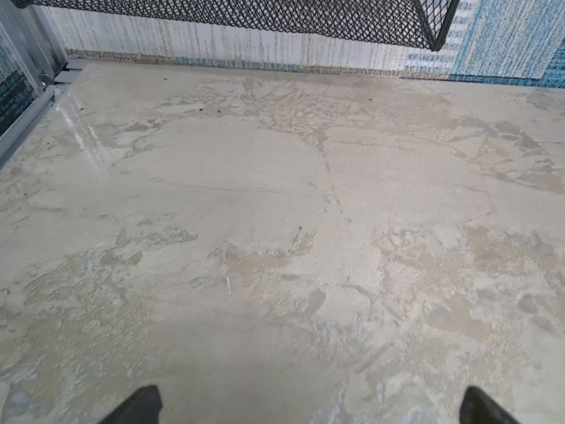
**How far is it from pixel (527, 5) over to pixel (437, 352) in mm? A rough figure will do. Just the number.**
409

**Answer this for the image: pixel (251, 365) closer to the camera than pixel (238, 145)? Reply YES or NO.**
YES.

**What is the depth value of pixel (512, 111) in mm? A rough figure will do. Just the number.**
336

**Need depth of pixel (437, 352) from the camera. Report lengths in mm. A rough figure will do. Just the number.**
169

